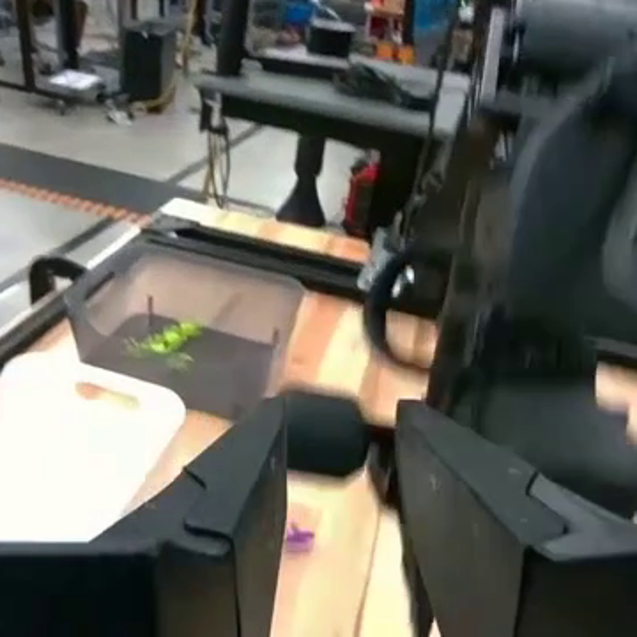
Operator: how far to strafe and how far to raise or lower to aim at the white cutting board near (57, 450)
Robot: 20 cm left / 19 cm down
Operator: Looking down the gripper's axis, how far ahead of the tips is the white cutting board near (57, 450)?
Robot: 29 cm
